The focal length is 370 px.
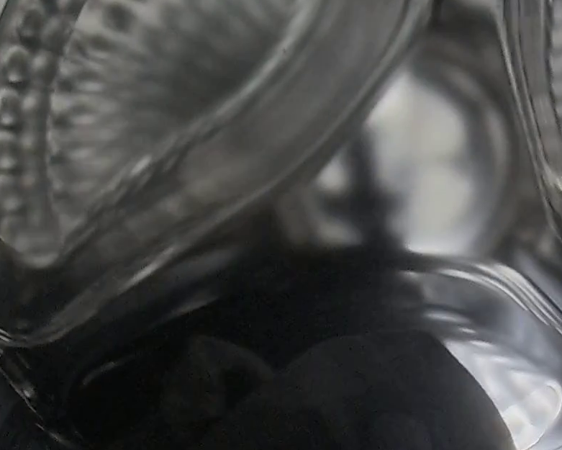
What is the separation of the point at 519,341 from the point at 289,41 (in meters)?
0.19

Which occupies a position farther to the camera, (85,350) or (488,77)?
(85,350)

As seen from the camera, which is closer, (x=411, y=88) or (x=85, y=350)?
(x=411, y=88)

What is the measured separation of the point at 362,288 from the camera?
0.17 m

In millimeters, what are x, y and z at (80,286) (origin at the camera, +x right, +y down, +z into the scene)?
(-100, 25, 187)

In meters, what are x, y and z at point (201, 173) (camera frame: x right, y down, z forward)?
(-0.033, -0.021, 0.164)

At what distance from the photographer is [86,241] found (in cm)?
18.4

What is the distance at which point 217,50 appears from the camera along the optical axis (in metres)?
0.16

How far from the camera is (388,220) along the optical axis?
154 millimetres

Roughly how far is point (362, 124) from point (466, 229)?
0.06 meters

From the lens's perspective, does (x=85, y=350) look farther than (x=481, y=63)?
Yes

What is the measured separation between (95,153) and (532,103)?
19.4 cm

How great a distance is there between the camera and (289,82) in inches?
5.96

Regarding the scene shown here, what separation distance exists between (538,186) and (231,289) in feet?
0.49

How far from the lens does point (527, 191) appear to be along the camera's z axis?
0.15m

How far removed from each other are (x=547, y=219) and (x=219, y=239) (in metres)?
0.15

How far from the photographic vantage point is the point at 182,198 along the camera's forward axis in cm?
16.8

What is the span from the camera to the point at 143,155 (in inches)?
6.79

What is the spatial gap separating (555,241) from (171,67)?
0.20 metres

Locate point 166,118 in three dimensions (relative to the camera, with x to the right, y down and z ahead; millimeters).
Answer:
(-49, -46, 169)

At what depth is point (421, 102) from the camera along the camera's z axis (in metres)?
0.14
